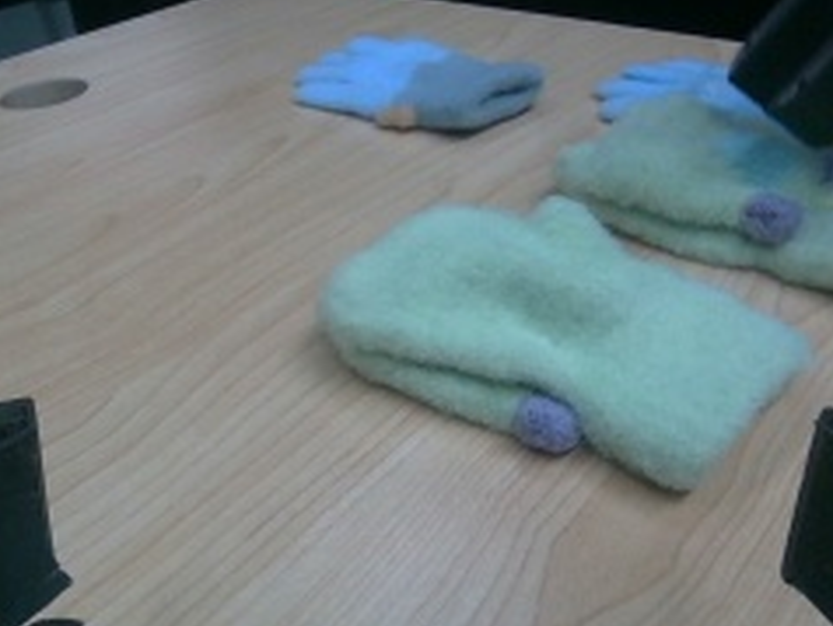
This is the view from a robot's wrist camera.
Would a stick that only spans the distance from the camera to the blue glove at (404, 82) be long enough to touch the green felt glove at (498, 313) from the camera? yes
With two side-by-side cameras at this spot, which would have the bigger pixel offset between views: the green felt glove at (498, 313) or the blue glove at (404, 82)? the green felt glove
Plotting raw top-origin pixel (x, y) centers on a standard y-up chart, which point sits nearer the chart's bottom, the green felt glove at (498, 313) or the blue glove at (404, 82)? the blue glove
